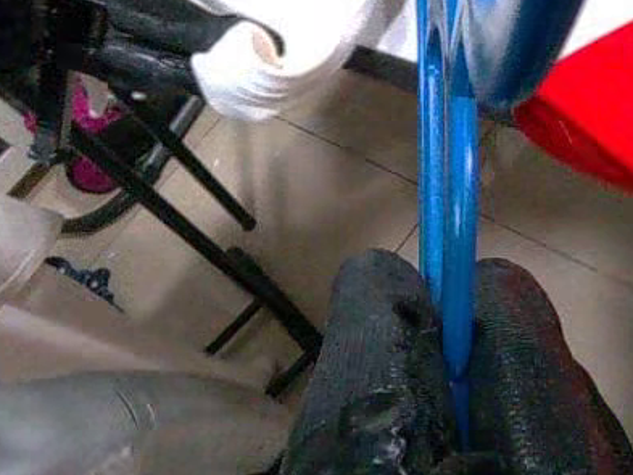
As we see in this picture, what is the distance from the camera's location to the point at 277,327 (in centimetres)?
107.6

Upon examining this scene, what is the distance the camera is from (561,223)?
87.8 centimetres

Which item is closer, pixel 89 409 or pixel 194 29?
pixel 194 29

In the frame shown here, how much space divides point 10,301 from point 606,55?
0.555 m

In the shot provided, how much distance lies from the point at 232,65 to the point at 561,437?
169 millimetres

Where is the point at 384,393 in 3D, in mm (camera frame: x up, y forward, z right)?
(-15, 60, 6)

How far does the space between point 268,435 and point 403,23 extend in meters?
0.433

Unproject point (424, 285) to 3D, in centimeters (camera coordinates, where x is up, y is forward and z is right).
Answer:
(-0.6, 8.1, 1.4)

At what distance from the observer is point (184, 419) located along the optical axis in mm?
470

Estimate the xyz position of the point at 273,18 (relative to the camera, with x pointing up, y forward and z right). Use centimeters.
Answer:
(7.1, 21.6, -1.4)

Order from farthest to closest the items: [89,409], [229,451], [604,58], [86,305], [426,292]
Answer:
[86,305] → [229,451] → [89,409] → [604,58] → [426,292]

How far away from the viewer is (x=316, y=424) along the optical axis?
2.42 inches

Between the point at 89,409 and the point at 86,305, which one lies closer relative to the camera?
the point at 89,409

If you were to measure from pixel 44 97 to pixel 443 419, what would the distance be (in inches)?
8.64

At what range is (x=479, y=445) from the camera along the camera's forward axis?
62 mm

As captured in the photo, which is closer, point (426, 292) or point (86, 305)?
point (426, 292)

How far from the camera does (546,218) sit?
89.3 centimetres

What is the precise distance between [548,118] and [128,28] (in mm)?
134

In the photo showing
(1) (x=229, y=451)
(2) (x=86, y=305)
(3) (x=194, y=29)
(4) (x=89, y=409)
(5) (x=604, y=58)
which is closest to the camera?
(5) (x=604, y=58)

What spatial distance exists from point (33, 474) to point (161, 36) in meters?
0.275

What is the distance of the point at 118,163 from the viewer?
0.732 m

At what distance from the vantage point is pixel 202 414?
1.609 feet

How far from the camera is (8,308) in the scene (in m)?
0.596
